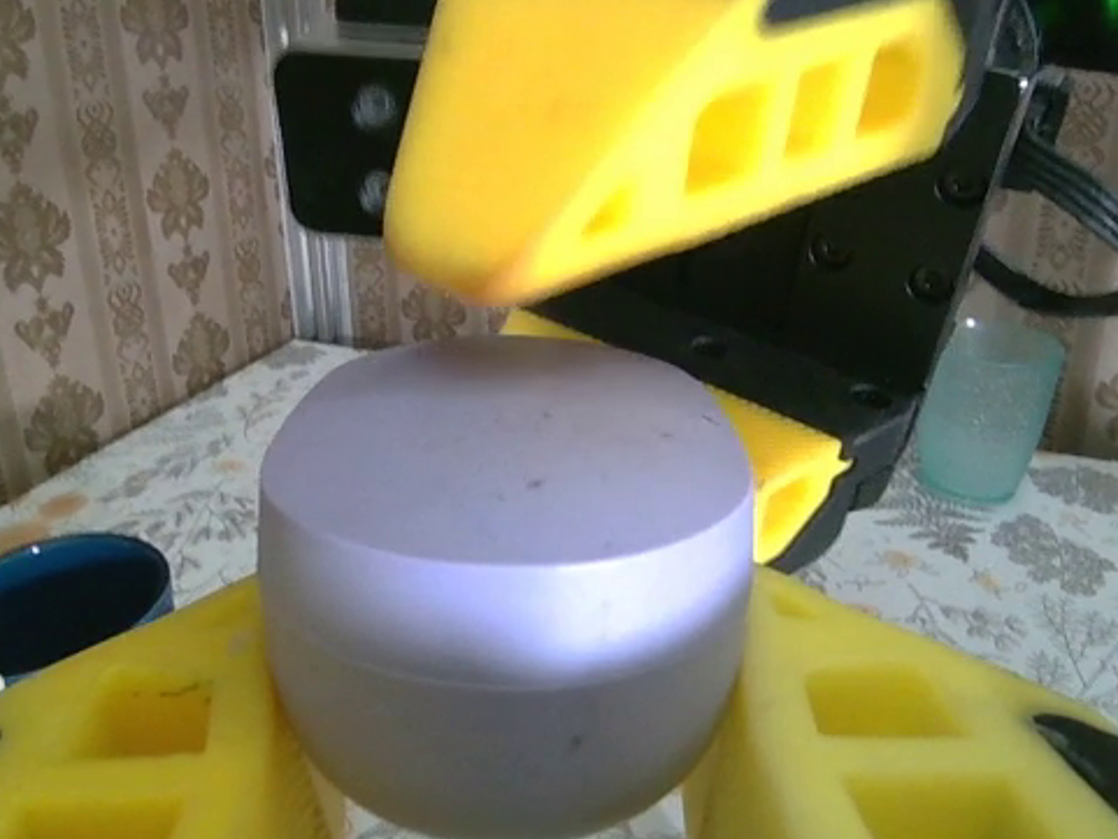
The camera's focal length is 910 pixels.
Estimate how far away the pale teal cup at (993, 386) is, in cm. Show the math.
Actual size ≈ 11.3 cm
Edge pixels: (956, 498), (1014, 324)
Size in the image = √((1014 - 956)² + (498 - 324)²) = 183 px
Depth = focal length × actual size / size in the image = 910 × 11.3 / 183 = 56.2 cm
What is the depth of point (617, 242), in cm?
8.2
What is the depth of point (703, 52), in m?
0.07
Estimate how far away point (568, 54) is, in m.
0.08
